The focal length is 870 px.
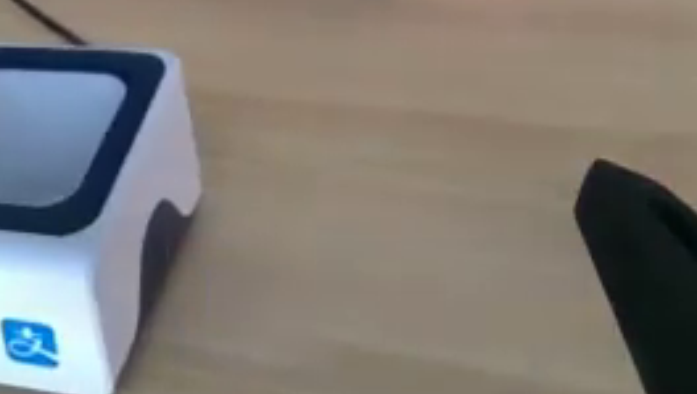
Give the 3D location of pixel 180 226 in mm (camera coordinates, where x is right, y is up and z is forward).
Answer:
(-62, -11, 312)

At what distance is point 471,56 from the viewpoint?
0.420 metres

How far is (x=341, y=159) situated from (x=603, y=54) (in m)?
0.141

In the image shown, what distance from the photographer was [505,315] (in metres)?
0.287

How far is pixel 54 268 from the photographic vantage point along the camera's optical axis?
0.766 feet

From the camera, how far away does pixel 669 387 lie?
108 mm

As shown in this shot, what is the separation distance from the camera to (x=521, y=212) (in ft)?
1.076

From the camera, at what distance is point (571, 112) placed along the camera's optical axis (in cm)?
38.0

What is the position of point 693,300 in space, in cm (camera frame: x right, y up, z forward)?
(3.7, -1.2, 10.3)

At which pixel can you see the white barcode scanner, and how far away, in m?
(38, 226), 0.239 m

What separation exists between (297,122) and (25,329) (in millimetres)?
167

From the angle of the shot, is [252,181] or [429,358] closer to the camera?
[429,358]

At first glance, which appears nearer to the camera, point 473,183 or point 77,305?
point 77,305

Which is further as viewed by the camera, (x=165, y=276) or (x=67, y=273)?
(x=165, y=276)

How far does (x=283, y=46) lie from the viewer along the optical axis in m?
0.429

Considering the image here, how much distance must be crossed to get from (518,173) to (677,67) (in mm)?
109

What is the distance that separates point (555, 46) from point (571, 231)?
13.3 centimetres

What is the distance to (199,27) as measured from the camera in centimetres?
44.6
